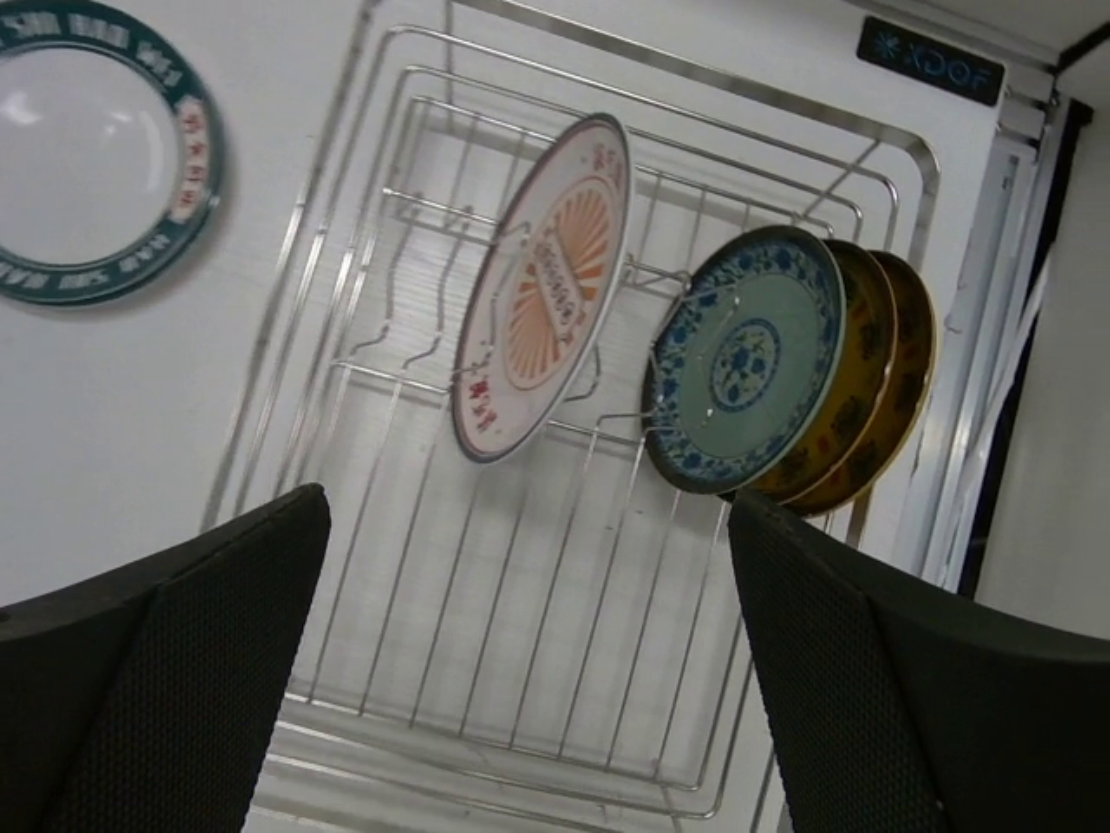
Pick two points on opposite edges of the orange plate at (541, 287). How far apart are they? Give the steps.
True size ~ 17.3 cm
Edge pixels: (476, 460), (610, 117)
Size in the image = sqrt((610 - 476)**2 + (460 - 117)**2) = 368 px
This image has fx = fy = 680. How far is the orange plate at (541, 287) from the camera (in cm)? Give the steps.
Depth = focal length * true size / size in the image = 680 * 17.3 / 368 = 32.0 cm
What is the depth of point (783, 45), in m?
0.465
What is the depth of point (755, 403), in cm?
35.8
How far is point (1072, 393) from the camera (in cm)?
47.3
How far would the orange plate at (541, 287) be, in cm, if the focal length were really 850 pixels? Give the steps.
Depth = focal length * true size / size in the image = 850 * 17.3 / 368 = 40.0 cm
